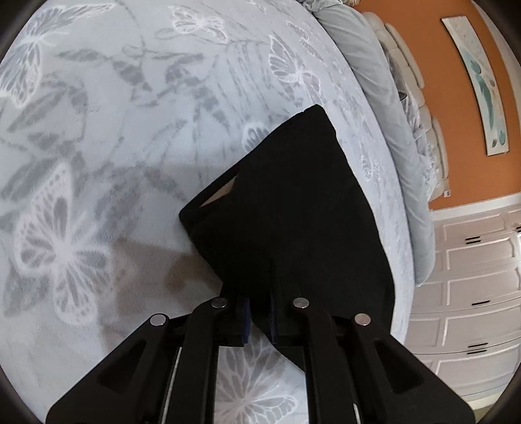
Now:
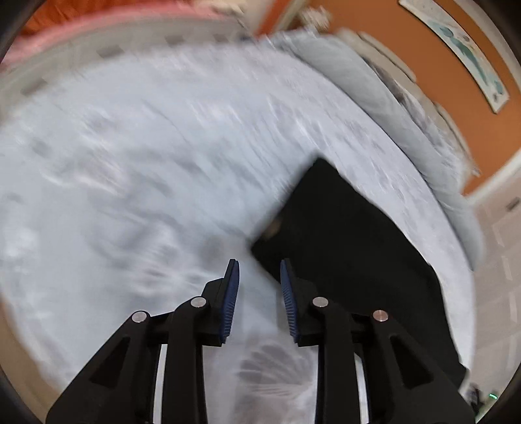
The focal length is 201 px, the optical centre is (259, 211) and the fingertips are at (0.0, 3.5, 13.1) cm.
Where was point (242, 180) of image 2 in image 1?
[203, 112]
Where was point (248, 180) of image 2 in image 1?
[213, 114]
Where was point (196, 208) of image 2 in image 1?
[123, 143]
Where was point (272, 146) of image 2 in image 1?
[260, 84]
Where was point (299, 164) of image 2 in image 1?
[286, 116]
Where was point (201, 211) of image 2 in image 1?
[128, 147]
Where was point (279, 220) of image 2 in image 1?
[234, 176]
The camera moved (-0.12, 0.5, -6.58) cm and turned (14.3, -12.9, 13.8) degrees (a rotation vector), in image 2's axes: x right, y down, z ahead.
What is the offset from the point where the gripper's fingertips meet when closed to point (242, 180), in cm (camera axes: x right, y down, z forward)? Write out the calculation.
In image 1: (203, 112)
Lens distortion: too large to triangulate
Depth: about 21.1 cm
Right of the camera = (x - centre x) * depth / focal length = (242 - 259) * 21.1 / 201 = -1.8 cm
Down from the camera = (y - centre y) * depth / focal length = (180 - 211) * 21.1 / 201 = -3.3 cm
Offset = (right, down, depth) - fingertips = (-1.8, -3.3, 21.1) - (0.0, 3.5, 13.1) = (-1.8, -6.8, 8.0) cm
Between the fingers? no
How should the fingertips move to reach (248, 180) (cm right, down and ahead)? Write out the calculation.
In image 1: (213, 114)
Lens distortion: too large to triangulate
Depth: about 21.4 cm
Right of the camera = (x - centre x) * depth / focal length = (248 - 259) * 21.4 / 201 = -1.2 cm
Down from the camera = (y - centre y) * depth / focal length = (180 - 211) * 21.4 / 201 = -3.3 cm
Offset = (right, down, depth) - fingertips = (-1.2, -3.3, 21.4) - (0.0, 3.5, 13.1) = (-1.2, -6.8, 8.3) cm
Between the fingers? no
